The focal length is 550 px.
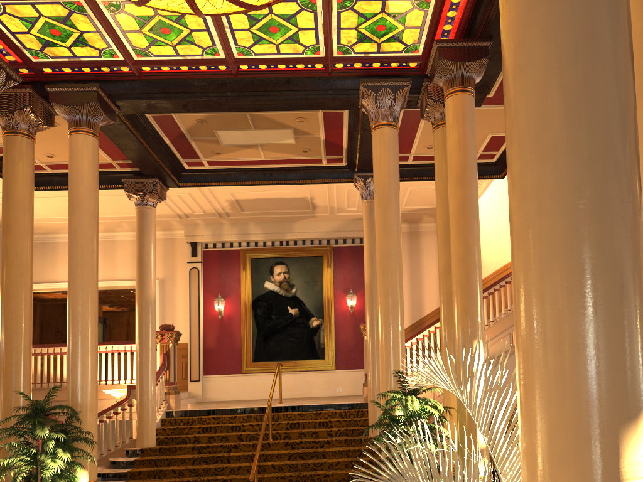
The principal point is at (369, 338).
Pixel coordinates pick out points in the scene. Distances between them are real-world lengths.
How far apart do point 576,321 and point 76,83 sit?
8.05m

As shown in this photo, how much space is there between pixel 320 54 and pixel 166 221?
8.79 metres

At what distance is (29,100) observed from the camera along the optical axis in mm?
6856

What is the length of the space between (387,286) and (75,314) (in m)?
3.93

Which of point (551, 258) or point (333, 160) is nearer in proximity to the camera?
point (551, 258)

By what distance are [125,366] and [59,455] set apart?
15277 mm

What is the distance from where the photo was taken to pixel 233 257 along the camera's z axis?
15.1 m

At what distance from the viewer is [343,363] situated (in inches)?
592

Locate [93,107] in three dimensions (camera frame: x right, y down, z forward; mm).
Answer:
(-3500, -2942, 6961)

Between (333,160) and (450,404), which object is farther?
(333,160)

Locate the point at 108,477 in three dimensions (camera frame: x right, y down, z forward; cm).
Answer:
(-428, 234, 920)

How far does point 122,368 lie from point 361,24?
8153 mm

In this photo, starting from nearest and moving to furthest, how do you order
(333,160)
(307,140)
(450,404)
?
(450,404)
(307,140)
(333,160)

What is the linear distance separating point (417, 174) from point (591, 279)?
9983 mm

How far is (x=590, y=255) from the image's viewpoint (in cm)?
137

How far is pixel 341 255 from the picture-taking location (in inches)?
599

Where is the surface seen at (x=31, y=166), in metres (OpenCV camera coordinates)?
(-4.35, -2.23, 7.08)

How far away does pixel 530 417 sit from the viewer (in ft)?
4.78

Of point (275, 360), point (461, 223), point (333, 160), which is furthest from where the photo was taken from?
point (275, 360)

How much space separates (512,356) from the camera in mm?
11675

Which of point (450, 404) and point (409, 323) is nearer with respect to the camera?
point (450, 404)

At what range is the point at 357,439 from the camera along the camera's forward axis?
32.7ft

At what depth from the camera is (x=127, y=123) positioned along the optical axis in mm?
8061
